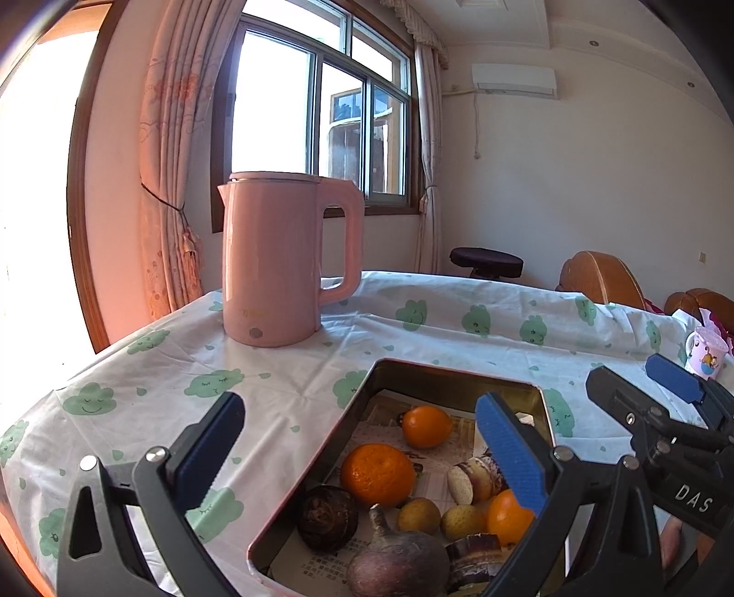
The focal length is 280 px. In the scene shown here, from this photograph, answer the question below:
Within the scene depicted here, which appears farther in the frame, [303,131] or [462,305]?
[303,131]

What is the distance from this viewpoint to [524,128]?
173.6 cm

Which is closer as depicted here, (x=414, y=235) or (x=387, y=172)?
(x=387, y=172)

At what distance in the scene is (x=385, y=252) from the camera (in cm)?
199.3

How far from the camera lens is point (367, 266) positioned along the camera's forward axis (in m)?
1.851

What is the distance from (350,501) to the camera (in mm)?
127

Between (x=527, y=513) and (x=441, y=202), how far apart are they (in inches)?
103.43

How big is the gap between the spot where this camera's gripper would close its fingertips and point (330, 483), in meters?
0.087

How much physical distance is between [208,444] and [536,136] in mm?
2777

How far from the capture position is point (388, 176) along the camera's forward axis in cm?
201.1

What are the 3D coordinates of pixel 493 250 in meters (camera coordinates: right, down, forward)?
(1.212, -0.581, 2.283)

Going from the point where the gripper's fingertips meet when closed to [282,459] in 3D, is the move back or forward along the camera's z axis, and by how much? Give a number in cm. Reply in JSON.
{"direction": "forward", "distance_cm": 5.3}

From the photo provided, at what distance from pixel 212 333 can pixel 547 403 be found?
42.1 centimetres

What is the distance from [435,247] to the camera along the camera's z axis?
230.6 cm

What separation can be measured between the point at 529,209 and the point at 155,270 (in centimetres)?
259.7

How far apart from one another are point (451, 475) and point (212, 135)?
1148 mm

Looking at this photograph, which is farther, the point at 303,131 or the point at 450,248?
the point at 450,248

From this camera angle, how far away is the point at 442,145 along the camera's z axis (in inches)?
86.04

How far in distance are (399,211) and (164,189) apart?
1.698 m

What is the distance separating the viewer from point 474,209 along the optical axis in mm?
2256

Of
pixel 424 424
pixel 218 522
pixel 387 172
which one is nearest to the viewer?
pixel 218 522

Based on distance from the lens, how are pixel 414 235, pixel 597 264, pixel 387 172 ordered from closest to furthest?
pixel 597 264
pixel 387 172
pixel 414 235

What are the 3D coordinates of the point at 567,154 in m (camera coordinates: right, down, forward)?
(1.780, -1.362, 1.607)

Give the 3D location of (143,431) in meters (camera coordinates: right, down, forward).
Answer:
(-0.191, 0.104, 0.178)

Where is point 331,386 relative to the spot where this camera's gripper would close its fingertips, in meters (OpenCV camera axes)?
(-0.027, 0.037, 0.142)

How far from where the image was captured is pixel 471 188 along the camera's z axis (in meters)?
2.210

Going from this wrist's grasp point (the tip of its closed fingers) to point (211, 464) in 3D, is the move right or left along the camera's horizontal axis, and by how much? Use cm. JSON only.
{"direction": "left", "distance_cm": 4.6}
